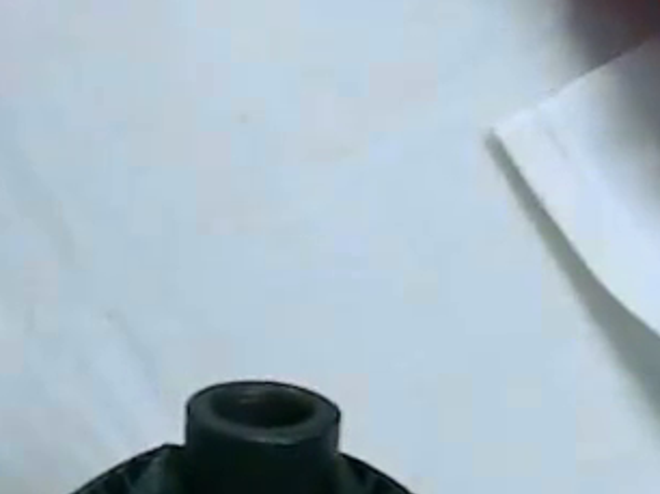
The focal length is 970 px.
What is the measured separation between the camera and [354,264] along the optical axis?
0.754ft

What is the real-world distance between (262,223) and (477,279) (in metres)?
0.053

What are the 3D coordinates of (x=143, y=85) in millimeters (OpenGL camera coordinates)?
(-46, 40, -245)

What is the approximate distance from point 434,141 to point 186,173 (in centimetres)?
6.1

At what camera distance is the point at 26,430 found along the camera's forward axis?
21.7 centimetres

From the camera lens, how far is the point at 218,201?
0.235 m

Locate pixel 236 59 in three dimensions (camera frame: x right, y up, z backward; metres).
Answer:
(-0.024, 0.047, -0.247)

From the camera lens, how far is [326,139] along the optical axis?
0.787ft

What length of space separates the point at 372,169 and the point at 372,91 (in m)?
0.020

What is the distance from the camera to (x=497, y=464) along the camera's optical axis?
0.215 metres

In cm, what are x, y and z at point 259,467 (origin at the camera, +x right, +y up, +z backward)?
(-0.9, -2.9, -12.4)

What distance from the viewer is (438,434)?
217 millimetres

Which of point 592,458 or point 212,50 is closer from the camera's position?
point 592,458

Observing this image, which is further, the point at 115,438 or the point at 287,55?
the point at 287,55

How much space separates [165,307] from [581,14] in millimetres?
126

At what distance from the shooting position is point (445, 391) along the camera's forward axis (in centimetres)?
22.0

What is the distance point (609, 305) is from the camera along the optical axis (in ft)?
0.743

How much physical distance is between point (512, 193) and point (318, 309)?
0.054 metres

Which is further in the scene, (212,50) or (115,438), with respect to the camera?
(212,50)

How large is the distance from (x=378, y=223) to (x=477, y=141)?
0.032 meters

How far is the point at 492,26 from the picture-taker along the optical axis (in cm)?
24.9
